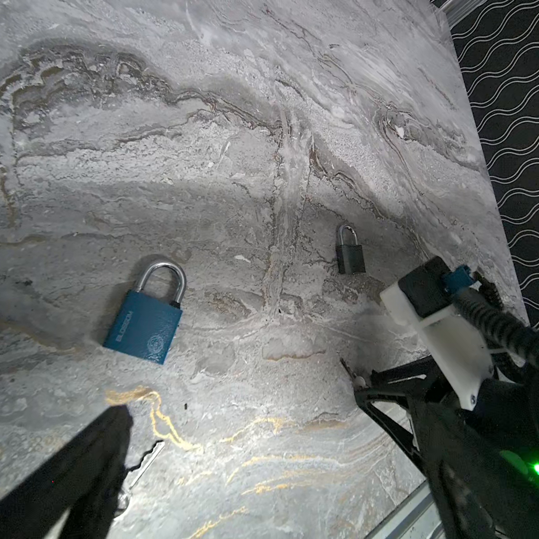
**Question:** Does the smaller black padlock at [349, 254] lie closer than 0.4 metres to the tips of the claw?
**Answer:** yep

**Question:** Left/right offset of the blue padlock at [143, 321] with respect to the end effector? Report lengths in metres.
**Answer:** left: 0.081

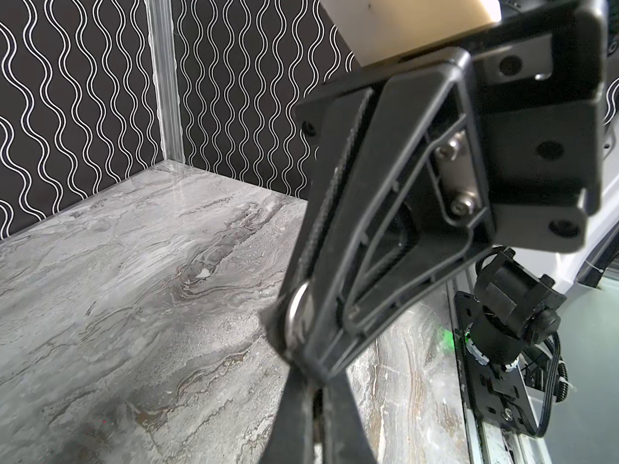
**Question:** Does the key at [296, 317] lie closer than 0.02 metres to the tips of the claw?
**Answer:** nope

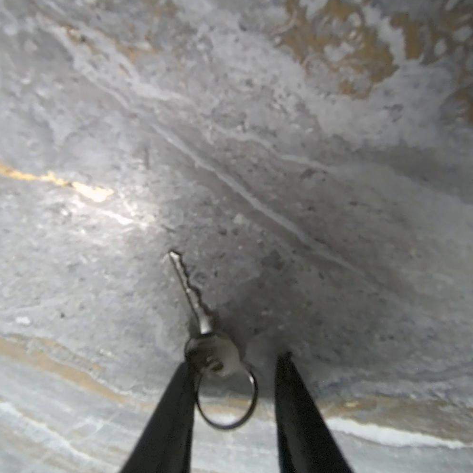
**Question:** Does the small silver key at [189, 290] lie closer than 0.01 metres to the tips of the claw?
**Answer:** nope

